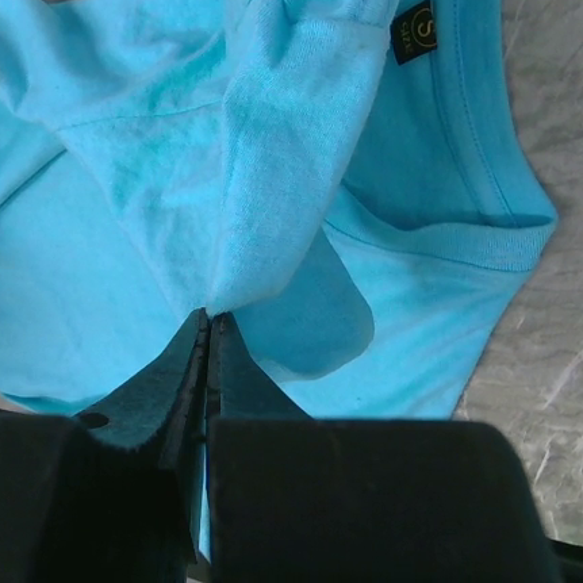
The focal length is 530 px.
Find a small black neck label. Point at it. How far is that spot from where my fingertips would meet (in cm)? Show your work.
Where the fingertips would meet: at (212, 322), depth ~ 14.9 cm
Small black neck label: at (414, 31), depth ~ 18.8 cm
Forward = object depth - fingertip depth = 18.8 - 14.9 = 3.9 cm
Right of the fingertips ~ 7.1 cm
Down from the fingertips ~ -9.9 cm
Distance = sqrt(forward**2 + right**2 + down**2) = sqrt(3.9**2 + 7.1**2 + (-9.9)**2) = 12.8 cm
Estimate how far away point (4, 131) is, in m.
0.296
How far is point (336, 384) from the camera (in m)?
0.270
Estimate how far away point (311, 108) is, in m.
0.136
